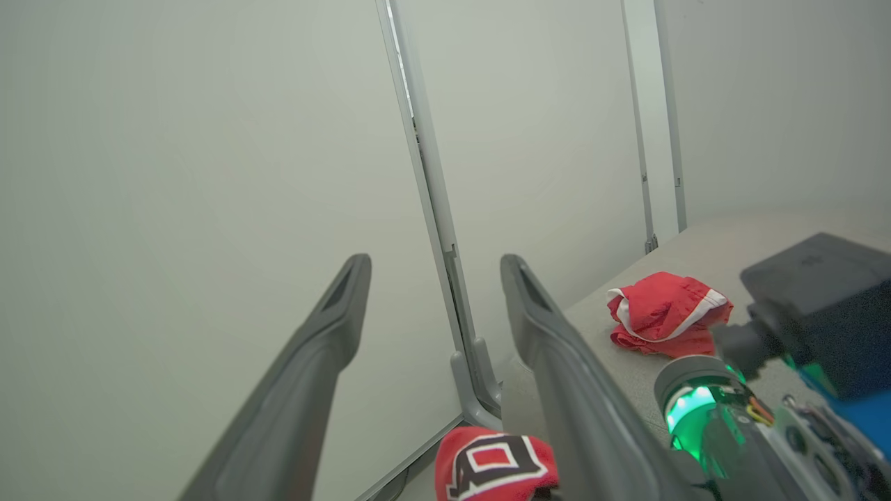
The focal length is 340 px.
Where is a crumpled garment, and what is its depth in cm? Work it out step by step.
Location: (665, 312)
Opposite edges: (663, 354), (673, 274)
Apparent size = √((673 − 663)² + (354 − 274)²) = 81 px
True size ≈ 11.1 cm
Distance = focal length × true size ÷ apparent size = 340 × 11.1 ÷ 81 = 46.6 cm
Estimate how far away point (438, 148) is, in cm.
79.4
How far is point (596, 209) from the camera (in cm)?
122.6
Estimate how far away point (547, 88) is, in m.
1.018
